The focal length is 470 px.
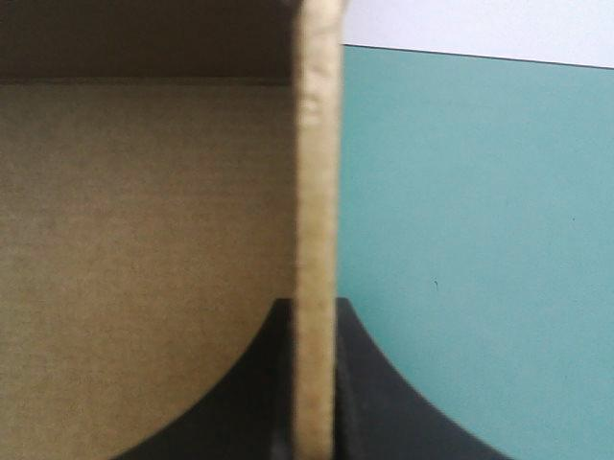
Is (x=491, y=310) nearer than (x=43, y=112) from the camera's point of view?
No

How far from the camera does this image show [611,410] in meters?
0.325

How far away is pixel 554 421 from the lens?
32.9cm

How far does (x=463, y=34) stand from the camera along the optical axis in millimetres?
430

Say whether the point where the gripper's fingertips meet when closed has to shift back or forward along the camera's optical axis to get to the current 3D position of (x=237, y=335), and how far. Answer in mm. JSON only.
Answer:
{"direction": "forward", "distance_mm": 48}

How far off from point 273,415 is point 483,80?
408 millimetres

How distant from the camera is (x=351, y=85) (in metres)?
0.426

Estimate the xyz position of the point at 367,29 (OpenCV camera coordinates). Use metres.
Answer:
(0.058, -0.168, 0.447)

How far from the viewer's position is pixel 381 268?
380mm

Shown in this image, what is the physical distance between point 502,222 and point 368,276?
11.4cm

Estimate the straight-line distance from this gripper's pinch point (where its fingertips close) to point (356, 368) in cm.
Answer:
3.7

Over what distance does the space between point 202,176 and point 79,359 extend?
0.081 m

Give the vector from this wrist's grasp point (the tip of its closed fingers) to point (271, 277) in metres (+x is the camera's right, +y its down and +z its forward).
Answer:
(-0.014, -0.007, 0.047)

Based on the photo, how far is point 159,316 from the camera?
0.171 meters

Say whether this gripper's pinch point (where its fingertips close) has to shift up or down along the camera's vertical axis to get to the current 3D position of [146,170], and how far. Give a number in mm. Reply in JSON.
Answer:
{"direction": "up", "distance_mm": 45}

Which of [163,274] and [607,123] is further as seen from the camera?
[607,123]

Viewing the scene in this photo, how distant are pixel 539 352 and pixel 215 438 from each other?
0.342 meters

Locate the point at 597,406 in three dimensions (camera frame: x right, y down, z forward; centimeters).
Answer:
(20.0, 13.7, 32.7)

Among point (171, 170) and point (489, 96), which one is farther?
point (489, 96)

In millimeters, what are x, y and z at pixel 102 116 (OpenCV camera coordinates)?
(-71, -32, 166)

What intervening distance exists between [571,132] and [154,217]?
36.0 cm

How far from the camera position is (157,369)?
172 millimetres

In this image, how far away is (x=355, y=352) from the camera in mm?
92

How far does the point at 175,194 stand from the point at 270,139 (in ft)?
0.127

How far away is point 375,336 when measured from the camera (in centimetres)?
36.5
